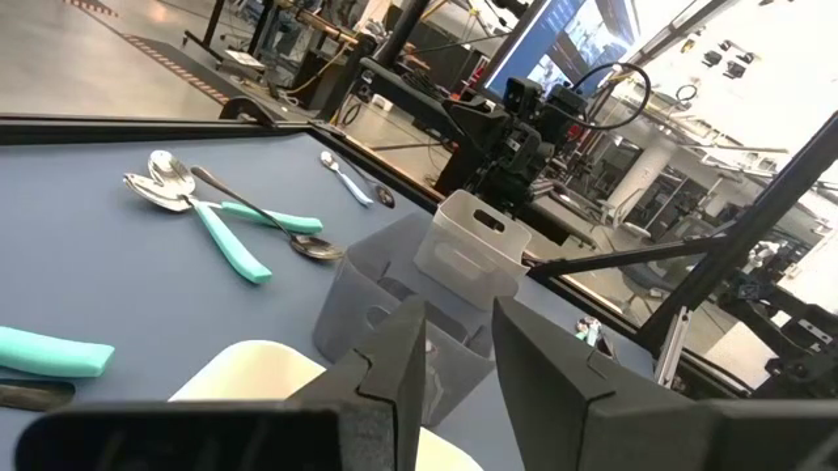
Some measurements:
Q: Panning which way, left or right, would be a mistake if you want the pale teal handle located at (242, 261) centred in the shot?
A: Right.
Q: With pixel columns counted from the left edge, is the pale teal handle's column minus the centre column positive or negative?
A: Negative.
